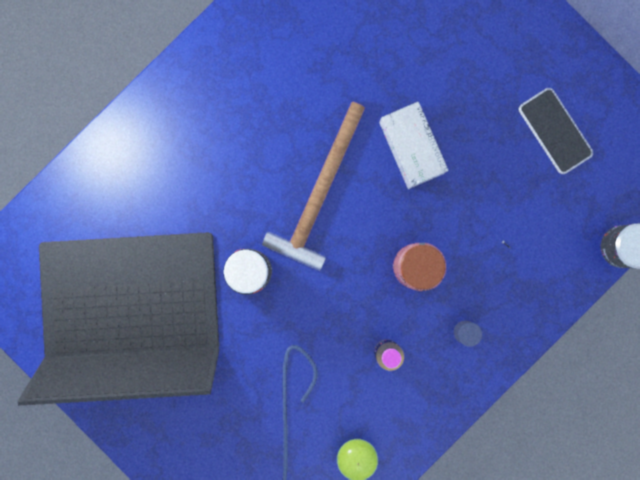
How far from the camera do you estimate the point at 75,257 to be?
6.228ft

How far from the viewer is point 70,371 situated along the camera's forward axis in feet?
5.984

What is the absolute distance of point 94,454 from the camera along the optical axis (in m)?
2.556

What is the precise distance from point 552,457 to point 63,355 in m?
1.230

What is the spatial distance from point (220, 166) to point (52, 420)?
3.158 ft

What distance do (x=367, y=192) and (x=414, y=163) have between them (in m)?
0.114

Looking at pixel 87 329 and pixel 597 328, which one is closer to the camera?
pixel 87 329

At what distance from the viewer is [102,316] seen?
6.219 feet

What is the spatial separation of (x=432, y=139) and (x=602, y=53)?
35.2 cm

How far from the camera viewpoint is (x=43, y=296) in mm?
1897

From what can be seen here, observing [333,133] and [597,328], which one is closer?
[333,133]

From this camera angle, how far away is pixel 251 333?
1908 mm

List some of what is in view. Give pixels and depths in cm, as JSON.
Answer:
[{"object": "cylinder", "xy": [467, 333], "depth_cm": 184.4}, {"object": "bottle", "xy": [389, 354], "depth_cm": 178.5}]

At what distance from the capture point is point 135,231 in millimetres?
1911

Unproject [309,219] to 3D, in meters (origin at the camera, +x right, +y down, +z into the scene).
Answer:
(-0.018, -0.035, 1.886)

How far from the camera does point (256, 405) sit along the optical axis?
1.906 meters

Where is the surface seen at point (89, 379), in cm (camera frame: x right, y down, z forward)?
(-37.8, 22.9, 178.5)
